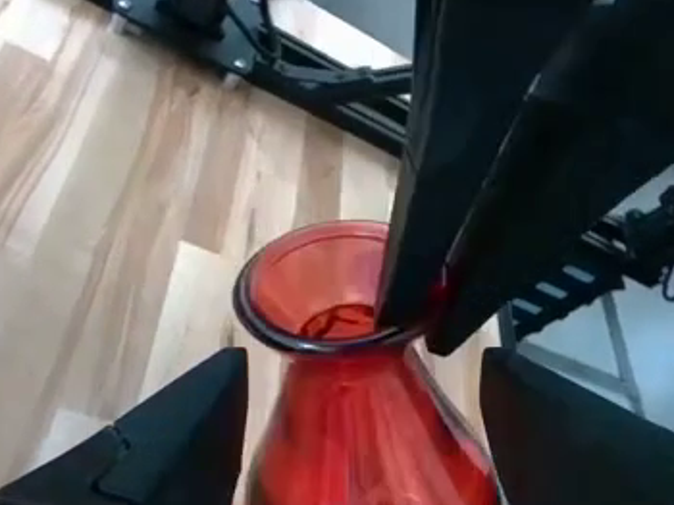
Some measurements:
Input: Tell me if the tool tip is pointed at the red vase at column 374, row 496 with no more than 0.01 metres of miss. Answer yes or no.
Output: No
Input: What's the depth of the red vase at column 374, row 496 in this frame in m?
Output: 0.119 metres
